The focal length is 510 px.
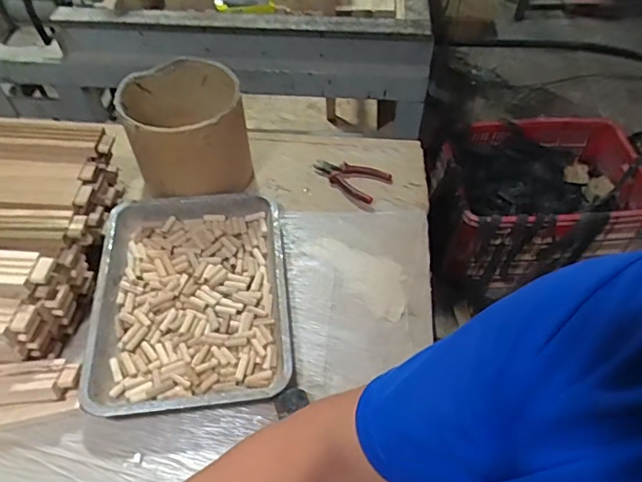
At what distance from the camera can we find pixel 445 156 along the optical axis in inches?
65.35

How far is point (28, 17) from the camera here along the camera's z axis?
4.552 ft

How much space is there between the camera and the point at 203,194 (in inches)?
37.60

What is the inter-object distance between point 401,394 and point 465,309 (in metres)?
1.429

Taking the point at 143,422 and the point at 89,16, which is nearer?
the point at 143,422

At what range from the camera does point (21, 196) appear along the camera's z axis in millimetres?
823

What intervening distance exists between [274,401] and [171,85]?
62.9 cm

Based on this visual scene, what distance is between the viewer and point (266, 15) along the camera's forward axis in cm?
123.9

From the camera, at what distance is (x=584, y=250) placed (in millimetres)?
1608

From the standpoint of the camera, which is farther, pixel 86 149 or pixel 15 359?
pixel 86 149

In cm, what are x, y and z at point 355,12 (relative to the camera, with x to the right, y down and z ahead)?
(8.7, -58.6, 131.6)

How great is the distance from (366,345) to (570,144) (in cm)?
139.7

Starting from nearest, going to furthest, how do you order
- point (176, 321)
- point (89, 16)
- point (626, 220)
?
point (176, 321) < point (89, 16) < point (626, 220)

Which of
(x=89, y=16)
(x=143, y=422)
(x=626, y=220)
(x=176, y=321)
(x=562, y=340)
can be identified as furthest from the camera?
(x=626, y=220)

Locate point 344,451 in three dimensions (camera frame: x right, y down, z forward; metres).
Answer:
(0.017, 0.150, 0.367)

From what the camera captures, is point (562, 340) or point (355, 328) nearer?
point (562, 340)

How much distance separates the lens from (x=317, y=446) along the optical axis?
0.367 metres

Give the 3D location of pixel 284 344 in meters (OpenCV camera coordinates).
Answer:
(-0.054, 0.150, 0.747)

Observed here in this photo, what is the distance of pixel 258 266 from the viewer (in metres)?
0.874

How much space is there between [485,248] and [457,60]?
1369mm

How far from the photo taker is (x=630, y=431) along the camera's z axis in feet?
0.716

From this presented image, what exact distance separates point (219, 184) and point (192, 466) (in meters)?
0.482

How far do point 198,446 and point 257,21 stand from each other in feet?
3.201
